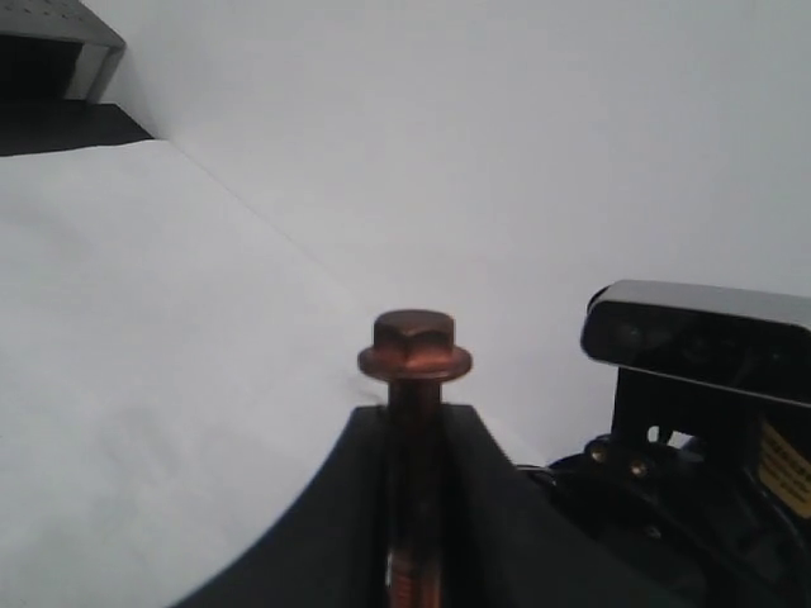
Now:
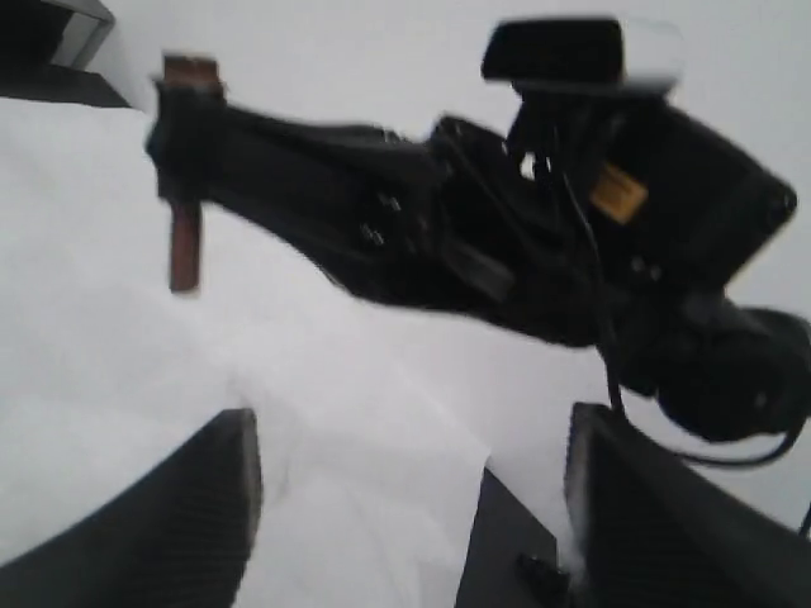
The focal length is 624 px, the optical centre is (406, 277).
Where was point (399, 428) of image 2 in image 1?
hidden
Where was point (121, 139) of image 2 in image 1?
[146, 179]
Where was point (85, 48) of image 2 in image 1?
[99, 77]
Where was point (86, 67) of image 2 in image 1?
[102, 98]
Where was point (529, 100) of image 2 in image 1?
moved
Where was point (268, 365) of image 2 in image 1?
[320, 411]
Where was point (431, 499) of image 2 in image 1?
hidden
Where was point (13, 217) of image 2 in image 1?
[50, 293]
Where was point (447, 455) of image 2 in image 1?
hidden
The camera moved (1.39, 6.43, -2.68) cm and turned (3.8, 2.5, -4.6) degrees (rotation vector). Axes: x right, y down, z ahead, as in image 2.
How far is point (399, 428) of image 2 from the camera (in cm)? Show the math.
Match in image 1: hidden, so can't triangulate
Depth ~ 61.0 cm
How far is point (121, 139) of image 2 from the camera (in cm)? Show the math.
Match in image 1: (146, 179)
Lens distortion: small
With the camera's turn undone = (146, 179) rotated by (-3.8, -2.5, 4.6) degrees = (123, 198)
Shift in y = 198 - 139 = 59 px
Pixels from centre = 198 - 277 = -79 px
Depth = (focal length * move down - pixels from centre * move ahead) / shift = (624 * 6.43 - (-79) * (-2.68)) / 59 = (4012.32 - 211.72) / 59 = 3800.6 / 59 = 64.4 cm
